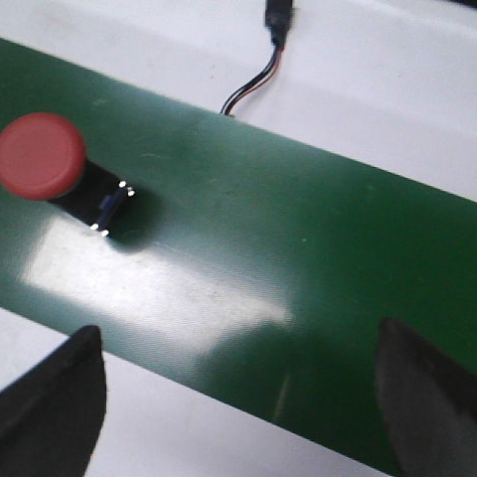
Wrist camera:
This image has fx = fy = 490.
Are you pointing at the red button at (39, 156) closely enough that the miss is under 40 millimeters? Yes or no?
no

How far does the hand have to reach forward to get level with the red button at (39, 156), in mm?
~84 millimeters

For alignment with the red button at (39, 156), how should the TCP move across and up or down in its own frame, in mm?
78 millimeters to the left and 31 millimeters up

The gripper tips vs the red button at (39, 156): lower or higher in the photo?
lower

